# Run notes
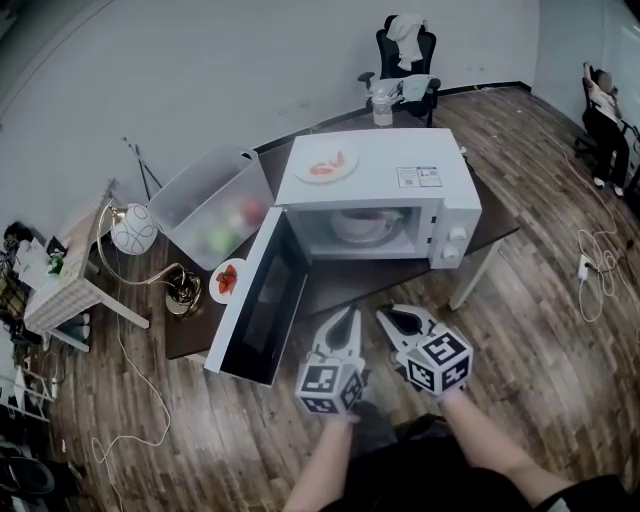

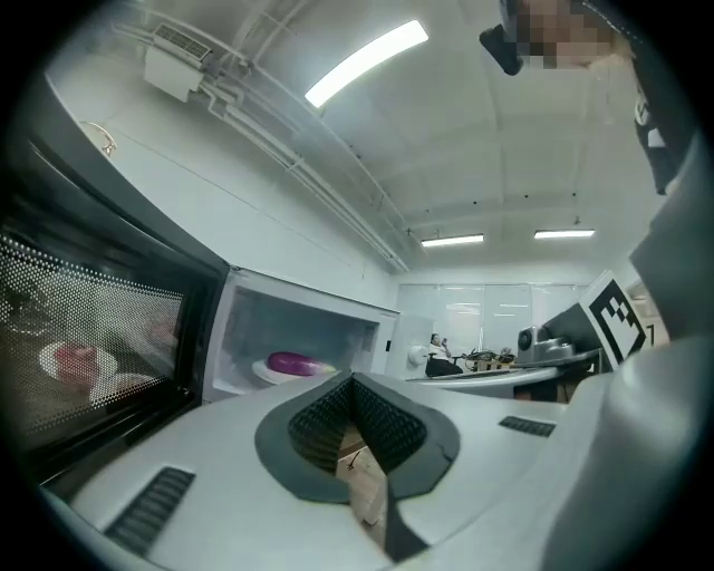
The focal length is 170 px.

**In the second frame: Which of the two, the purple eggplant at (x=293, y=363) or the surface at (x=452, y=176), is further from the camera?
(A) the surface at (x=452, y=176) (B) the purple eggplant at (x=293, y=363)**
A

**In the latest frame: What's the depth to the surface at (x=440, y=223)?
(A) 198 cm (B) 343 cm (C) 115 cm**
B

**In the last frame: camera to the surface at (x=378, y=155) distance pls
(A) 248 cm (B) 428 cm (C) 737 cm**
A

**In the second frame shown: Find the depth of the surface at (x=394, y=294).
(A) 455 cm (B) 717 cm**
A

